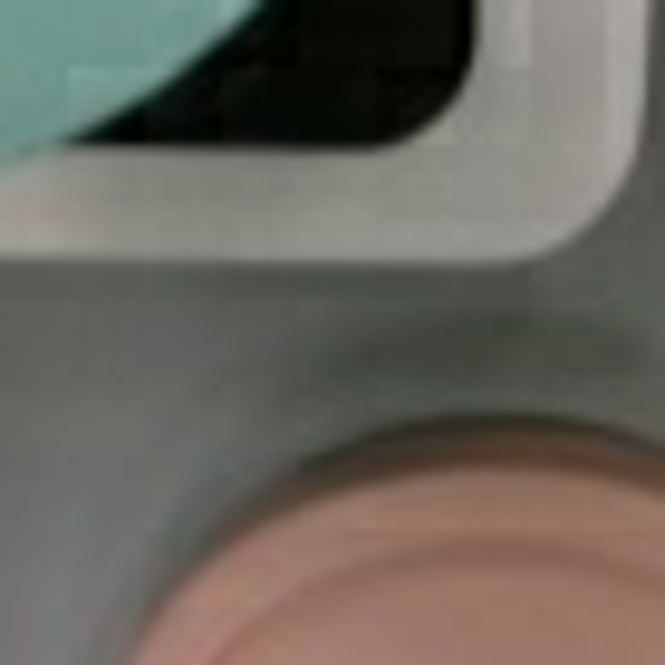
The spot at pixel (448, 457) is how far from the camera?
(A) 86.4 centimeters
(B) 20.8 centimeters
(C) 42.4 centimeters
B
What is the Euclidean distance between the spot at pixel (554, 72) and the spot at pixel (33, 332)?
(A) 9.3 centimeters
(B) 13.6 centimeters
(C) 19.9 centimeters
A
Can you tell how far the spot at pixel (554, 72) is from the camera?
(A) 26.3 centimeters
(B) 39.5 centimeters
(C) 17.6 centimeters
(D) 59.1 centimeters
C
